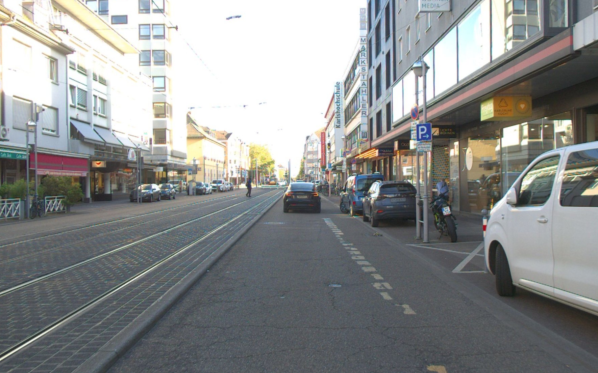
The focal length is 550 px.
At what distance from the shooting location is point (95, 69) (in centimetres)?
4606

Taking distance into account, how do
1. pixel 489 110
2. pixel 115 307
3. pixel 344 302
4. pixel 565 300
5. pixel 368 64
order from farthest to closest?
1. pixel 368 64
2. pixel 489 110
3. pixel 344 302
4. pixel 115 307
5. pixel 565 300

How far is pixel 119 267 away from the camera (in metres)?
9.54

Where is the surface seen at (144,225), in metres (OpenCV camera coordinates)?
(-5.32, 1.30, 18.96)

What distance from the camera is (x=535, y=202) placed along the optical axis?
260 inches

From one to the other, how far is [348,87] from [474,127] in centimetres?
5096

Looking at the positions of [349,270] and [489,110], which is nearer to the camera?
[349,270]

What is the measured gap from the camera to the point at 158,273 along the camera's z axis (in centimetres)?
882

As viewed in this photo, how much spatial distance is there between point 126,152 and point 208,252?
44371 millimetres

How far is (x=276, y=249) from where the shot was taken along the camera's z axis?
1246 cm

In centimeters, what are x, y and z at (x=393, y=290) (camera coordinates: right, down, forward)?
(136, 143, 781)

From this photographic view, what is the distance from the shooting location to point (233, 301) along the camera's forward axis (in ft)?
23.0

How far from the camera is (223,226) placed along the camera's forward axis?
1836 cm

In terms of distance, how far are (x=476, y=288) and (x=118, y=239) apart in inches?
384

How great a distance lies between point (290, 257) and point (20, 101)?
2784 cm

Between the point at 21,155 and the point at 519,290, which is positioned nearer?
the point at 519,290

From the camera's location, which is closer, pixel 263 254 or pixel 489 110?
pixel 263 254

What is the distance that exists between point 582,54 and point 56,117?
117 ft

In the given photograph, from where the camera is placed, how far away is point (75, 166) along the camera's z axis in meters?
36.9

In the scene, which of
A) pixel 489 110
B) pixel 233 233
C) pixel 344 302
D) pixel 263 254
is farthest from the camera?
pixel 233 233

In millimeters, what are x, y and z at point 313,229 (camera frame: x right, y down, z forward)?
(487, 1350, 17942)

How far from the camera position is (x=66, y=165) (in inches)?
1393

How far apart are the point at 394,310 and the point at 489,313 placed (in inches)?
43.8
